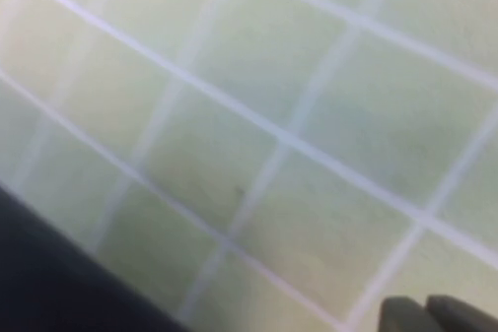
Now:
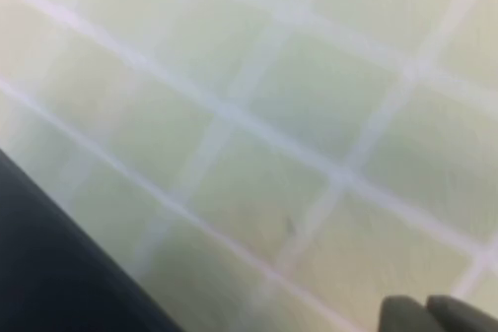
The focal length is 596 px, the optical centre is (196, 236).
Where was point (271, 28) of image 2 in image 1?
out of view
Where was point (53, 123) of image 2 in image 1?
[14, 92]
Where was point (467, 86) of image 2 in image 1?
[408, 39]
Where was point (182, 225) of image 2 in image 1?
[138, 192]
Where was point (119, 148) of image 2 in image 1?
[76, 115]
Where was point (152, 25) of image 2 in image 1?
out of view
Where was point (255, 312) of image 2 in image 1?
[208, 278]
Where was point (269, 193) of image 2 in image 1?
[218, 158]
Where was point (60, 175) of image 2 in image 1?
[23, 145]
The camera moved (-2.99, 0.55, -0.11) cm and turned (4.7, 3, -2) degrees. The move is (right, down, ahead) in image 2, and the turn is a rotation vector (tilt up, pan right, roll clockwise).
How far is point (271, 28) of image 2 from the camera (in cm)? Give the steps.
In image 1: out of view, so can't triangulate
Estimated depth ≈ 22.4 cm
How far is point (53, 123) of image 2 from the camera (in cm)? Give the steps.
In image 1: (14, 92)
Lens distortion: small
Corrected for the turn = (14, 92) rotated by (-4.7, -3, 2) degrees = (-13, 134)
Disparity in x = -13 - 53 = -66 px
Pixels from centre = -13 - 196 = -209 px
Depth = (focal length · move right - pixels from centre · move ahead) / disparity = (596 · (-2.99) - (-209) · (-0.11)) / (-66) = (-1782.04 - 22.99) / (-66) = -1805.03 / (-66) = 27.3 cm
